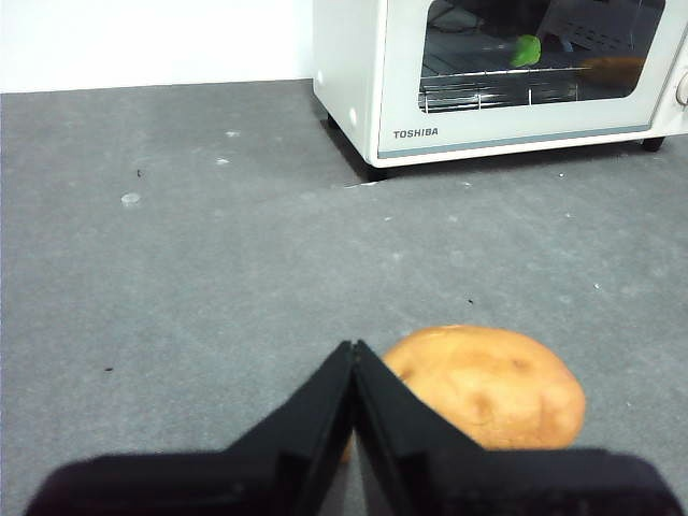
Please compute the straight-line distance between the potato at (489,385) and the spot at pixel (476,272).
I get 16.3 centimetres.
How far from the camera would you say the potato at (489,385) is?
It's roughly 19.1 centimetres from the lens.
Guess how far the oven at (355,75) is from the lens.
42.5 centimetres from the camera.
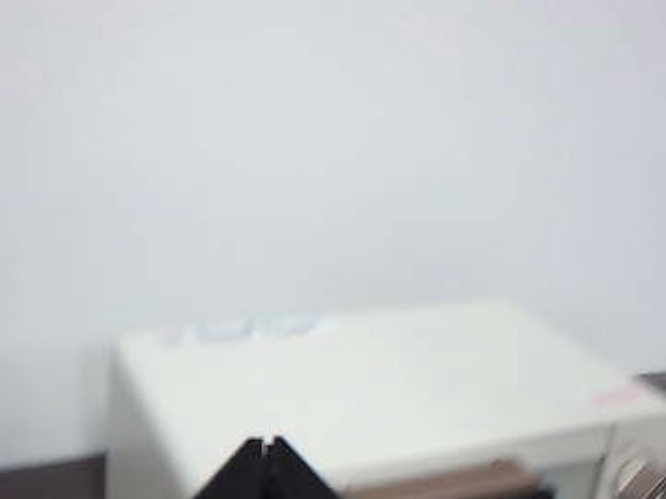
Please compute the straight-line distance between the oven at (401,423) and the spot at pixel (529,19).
I get 52.2 centimetres.
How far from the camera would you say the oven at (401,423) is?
It's roughly 53.8 centimetres from the lens.
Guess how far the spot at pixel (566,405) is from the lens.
59.1 centimetres from the camera.
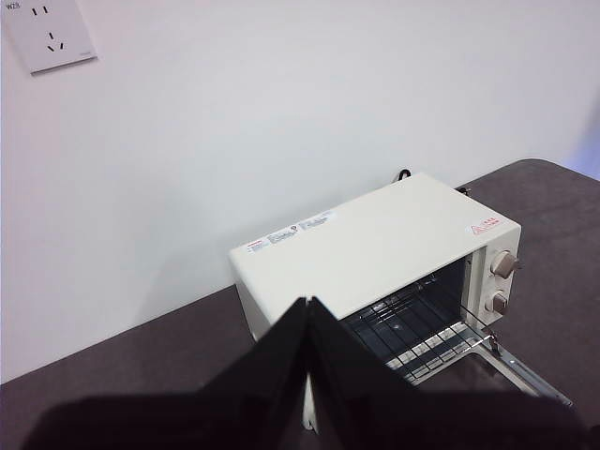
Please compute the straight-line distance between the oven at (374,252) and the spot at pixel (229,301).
I get 38.7 centimetres.
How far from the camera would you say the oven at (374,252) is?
It's roughly 57.5 centimetres from the lens.
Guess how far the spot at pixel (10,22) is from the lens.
50.8 centimetres from the camera.
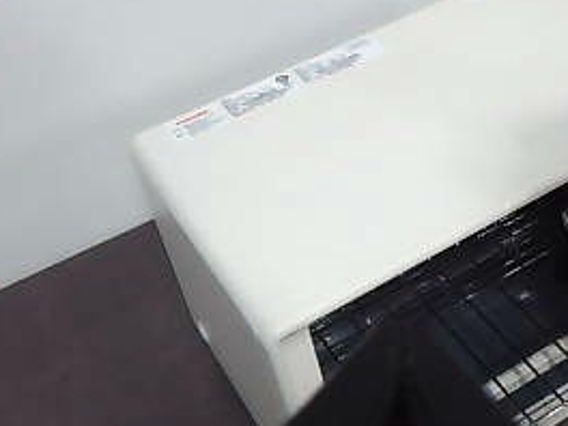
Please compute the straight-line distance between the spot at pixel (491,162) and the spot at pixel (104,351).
I get 38.2 centimetres.
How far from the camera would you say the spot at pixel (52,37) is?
It's roughly 75.6 centimetres from the lens.
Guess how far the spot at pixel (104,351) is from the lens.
79.0 centimetres from the camera.
